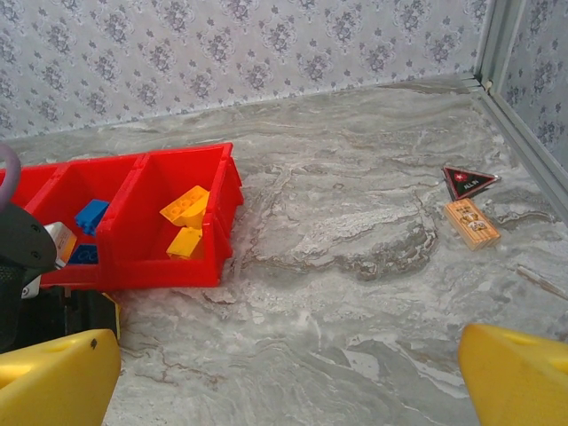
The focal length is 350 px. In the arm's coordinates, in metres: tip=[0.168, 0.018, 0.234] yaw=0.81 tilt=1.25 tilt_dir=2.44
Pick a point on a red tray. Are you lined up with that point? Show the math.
Red tray: at (138, 184)
Spot straight below the gripper: below the image
Error right in the image ≈ -0.207 m
Error up in the image ≈ 0.287 m
Image right, in the arm's axes = (cos(yaw), sin(yaw)) = (cos(0.81), sin(0.81)) = (0.689, 0.724)
Image up, in the arm's axes = (-sin(yaw), cos(yaw)) = (-0.724, 0.689)
Move = error right * image right + error up * image up = -0.207 * (0.689, 0.724) + 0.287 * (-0.724, 0.689) = (-0.350, 0.048) m
Goal = tip + move = (0.168, 0.018) + (-0.350, 0.048) = (-0.182, 0.066) m
Distance to move = sqrt((-0.350)^2 + 0.048^2) = 0.353 m
Lined up (within 0.02 m)? 0.353 >= 0.02, so no
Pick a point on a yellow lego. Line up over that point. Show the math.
Yellow lego: at (186, 241)
Spot straight below the gripper: below the image
Error right in the image ≈ -0.148 m
Error up in the image ≈ 0.219 m
Image right, in the arm's axes = (cos(yaw), sin(yaw)) = (cos(0.81), sin(0.81)) = (0.689, 0.724)
Image up, in the arm's axes = (-sin(yaw), cos(yaw)) = (-0.724, 0.689)
Move = error right * image right + error up * image up = -0.148 * (0.689, 0.724) + 0.219 * (-0.724, 0.689) = (-0.261, 0.044) m
Goal = tip + move = (0.168, 0.018) + (-0.261, 0.044) = (-0.093, 0.062) m
Distance to move = sqrt((-0.261)^2 + 0.044^2) = 0.265 m
Already lined up (within 0.02 m)? 0.265 >= 0.02, so no
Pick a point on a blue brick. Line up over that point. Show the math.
Blue brick: at (90, 216)
Spot straight below the gripper: below the image
Error right in the image ≈ -0.296 m
Error up in the image ≈ 0.286 m
Image right, in the arm's axes = (cos(yaw), sin(yaw)) = (cos(0.81), sin(0.81)) = (0.689, 0.724)
Image up, in the arm's axes = (-sin(yaw), cos(yaw)) = (-0.724, 0.689)
Move = error right * image right + error up * image up = -0.296 * (0.689, 0.724) + 0.286 * (-0.724, 0.689) = (-0.411, -0.017) m
Goal = tip + move = (0.168, 0.018) + (-0.411, -0.017) = (-0.243, 0.001) m
Distance to move = sqrt((-0.411)^2 + (-0.017)^2) = 0.411 m
Already lined up (within 0.02 m)? 0.411 >= 0.02, so no
